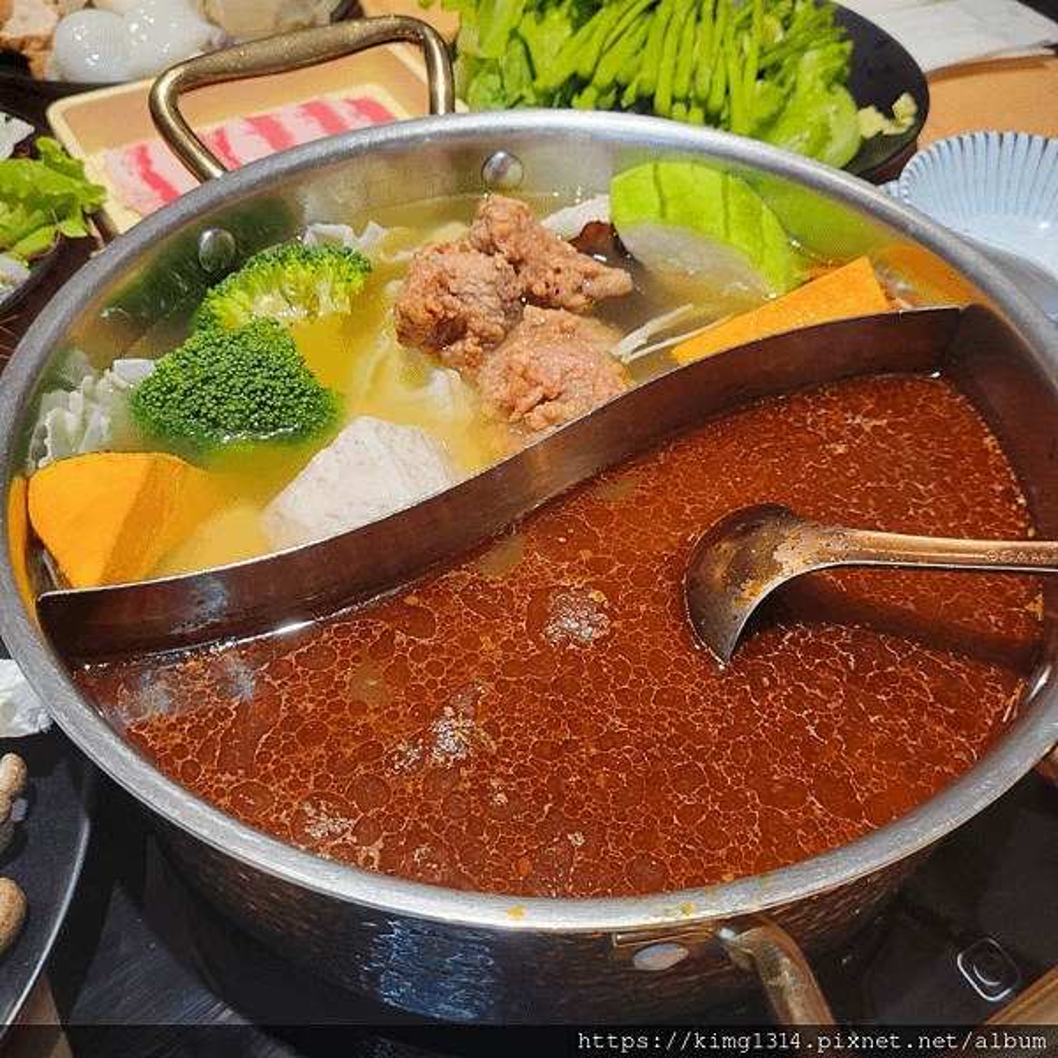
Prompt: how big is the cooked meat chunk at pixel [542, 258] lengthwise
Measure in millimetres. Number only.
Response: 57

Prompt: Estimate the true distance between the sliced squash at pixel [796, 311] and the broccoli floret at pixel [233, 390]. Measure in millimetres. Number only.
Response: 180

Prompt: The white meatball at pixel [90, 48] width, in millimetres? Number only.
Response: 36

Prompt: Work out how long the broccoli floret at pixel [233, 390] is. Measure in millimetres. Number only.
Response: 61

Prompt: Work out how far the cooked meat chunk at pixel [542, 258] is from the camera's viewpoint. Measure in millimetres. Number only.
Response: 446

